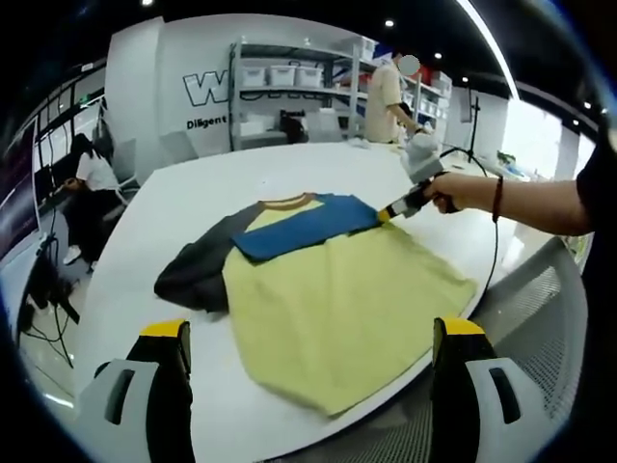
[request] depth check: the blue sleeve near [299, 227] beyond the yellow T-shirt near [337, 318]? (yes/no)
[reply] yes
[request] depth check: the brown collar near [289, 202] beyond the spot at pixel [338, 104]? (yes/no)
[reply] no
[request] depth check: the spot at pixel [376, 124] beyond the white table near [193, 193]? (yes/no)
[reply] yes
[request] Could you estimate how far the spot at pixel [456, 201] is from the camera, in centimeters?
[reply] 26.9 centimeters
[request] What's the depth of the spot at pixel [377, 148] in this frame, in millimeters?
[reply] 1227 millimeters
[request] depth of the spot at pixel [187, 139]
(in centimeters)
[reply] 169.4 centimeters
